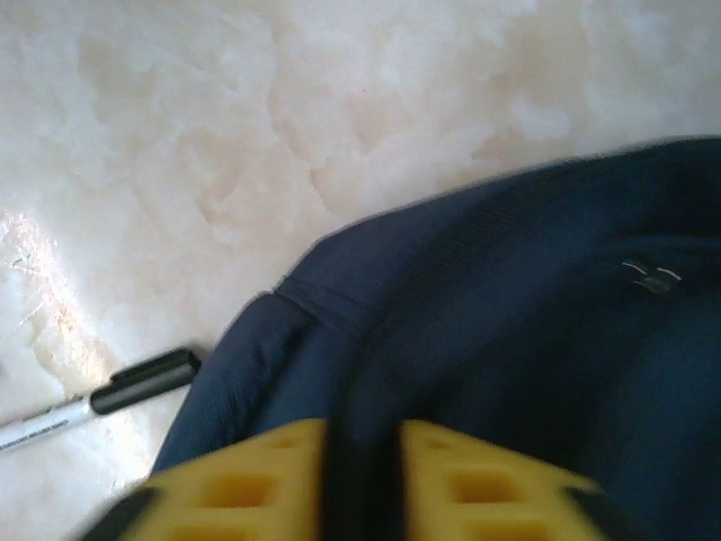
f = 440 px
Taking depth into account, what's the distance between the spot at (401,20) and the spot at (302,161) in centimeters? 6.8 cm
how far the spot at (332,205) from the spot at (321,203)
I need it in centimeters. 0.4 cm
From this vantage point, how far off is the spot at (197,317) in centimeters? 17.2 cm
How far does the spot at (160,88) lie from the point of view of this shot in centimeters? 17.1 cm
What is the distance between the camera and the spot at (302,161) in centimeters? 17.2 cm
